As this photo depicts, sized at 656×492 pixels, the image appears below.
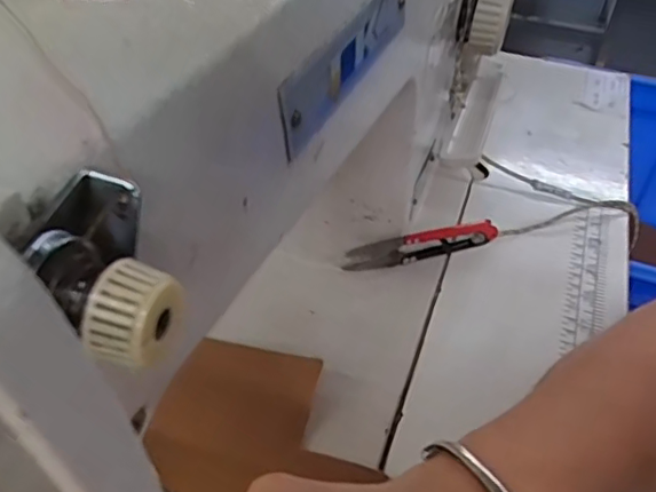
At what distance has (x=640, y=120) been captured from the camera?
73.4 centimetres

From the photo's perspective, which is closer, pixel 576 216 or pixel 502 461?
pixel 502 461

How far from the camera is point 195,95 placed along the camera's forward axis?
0.456 ft

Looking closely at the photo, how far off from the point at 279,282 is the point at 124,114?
0.27 m

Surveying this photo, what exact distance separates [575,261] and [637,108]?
0.41 metres

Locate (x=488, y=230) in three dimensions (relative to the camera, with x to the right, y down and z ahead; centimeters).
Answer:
(10.4, -1.0, 41.2)

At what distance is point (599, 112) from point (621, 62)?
1.99m

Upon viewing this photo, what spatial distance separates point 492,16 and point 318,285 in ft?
0.60

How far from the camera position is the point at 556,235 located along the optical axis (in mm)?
428

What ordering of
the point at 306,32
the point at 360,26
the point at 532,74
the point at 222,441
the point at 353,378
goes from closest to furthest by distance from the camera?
the point at 306,32 → the point at 360,26 → the point at 222,441 → the point at 353,378 → the point at 532,74

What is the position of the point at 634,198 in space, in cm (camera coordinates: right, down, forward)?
(38.2, -5.9, 79.4)

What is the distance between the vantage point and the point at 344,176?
1.153 feet

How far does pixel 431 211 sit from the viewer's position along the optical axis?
0.45m

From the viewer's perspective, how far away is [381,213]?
1.226 ft

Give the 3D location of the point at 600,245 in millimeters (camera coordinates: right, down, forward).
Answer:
(181, 0, 424)

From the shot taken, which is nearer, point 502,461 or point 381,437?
point 502,461

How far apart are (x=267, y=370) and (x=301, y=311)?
2.05 inches

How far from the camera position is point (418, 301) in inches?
15.04

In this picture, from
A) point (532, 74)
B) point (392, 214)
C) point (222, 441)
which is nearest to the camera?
point (222, 441)

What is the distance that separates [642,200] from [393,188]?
0.55m

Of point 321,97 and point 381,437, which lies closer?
point 321,97

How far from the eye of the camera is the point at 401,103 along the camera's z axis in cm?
31.8

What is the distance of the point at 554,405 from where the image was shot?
0.27 meters
